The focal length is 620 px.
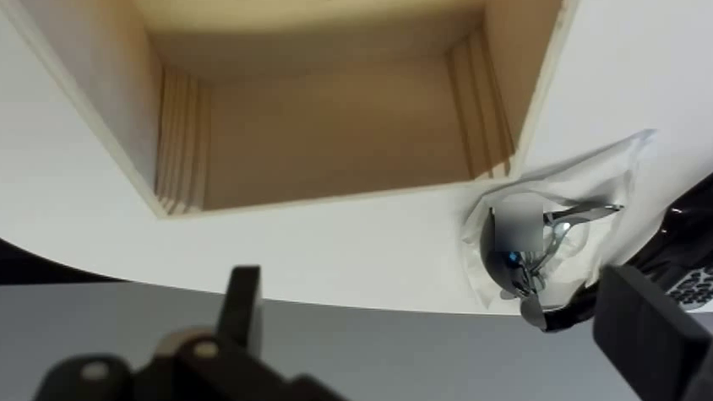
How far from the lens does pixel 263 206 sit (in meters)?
0.21

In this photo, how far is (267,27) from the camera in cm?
21.8

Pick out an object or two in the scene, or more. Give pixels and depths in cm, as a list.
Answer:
- wooden box (323, 133): 22.7 cm

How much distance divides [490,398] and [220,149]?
209.7 cm

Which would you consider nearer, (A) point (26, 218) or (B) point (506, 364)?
(A) point (26, 218)

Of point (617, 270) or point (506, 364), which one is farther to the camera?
point (506, 364)

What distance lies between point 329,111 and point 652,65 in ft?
0.46

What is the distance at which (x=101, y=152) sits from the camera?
0.28 meters

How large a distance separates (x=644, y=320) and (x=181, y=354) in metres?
0.10

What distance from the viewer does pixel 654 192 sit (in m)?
0.38

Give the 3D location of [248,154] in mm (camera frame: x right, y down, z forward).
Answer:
(-39, -17, 222)

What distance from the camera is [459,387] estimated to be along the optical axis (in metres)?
2.14

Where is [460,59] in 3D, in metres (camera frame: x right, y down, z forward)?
(0.038, -0.052, 0.235)

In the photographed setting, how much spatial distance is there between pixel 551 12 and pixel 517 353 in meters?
2.27

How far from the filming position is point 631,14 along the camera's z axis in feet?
0.80

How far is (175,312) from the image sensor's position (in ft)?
6.65

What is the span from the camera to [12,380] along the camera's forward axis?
1760 mm

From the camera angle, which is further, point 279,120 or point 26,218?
point 26,218
